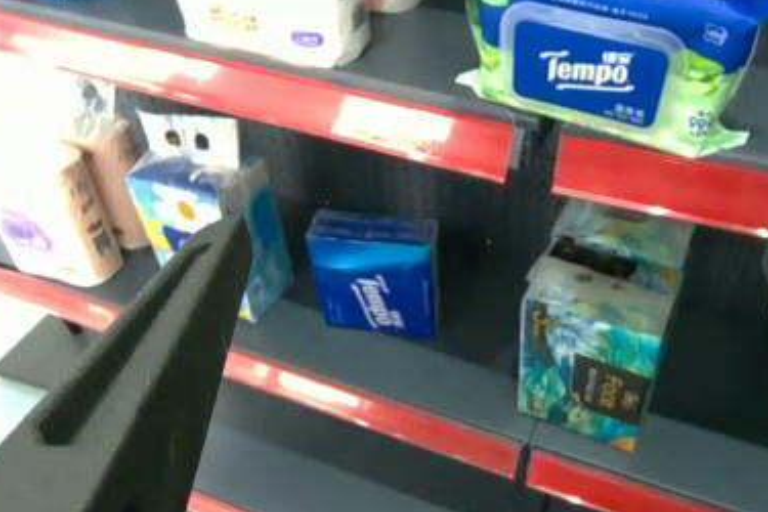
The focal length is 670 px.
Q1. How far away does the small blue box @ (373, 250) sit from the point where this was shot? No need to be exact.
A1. 78 cm

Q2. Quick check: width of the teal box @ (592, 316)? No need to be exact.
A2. 14 cm

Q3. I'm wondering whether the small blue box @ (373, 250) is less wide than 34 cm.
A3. Yes

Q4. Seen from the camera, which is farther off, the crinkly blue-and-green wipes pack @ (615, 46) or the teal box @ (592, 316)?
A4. The teal box

